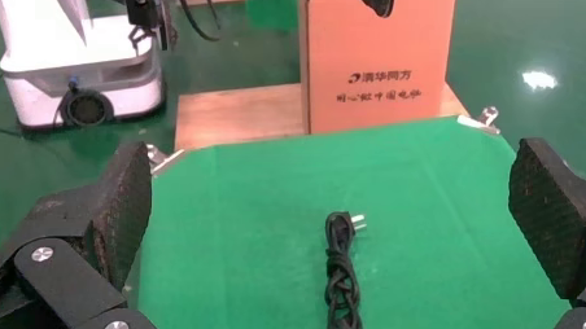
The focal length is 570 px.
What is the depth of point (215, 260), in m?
0.749
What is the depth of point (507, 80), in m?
2.185
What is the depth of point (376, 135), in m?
0.977
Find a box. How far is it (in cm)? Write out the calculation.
Pixel: (372, 57)
Opposite edges: (299, 24), (451, 19)
Size in pixels = sqrt((451 - 299)^2 + (24 - 19)^2) = 152 px
Actual size: about 37.9 cm
Distance from the camera = focal length * actual size / size in pixels = 570 * 37.9 / 152 = 142.1 cm
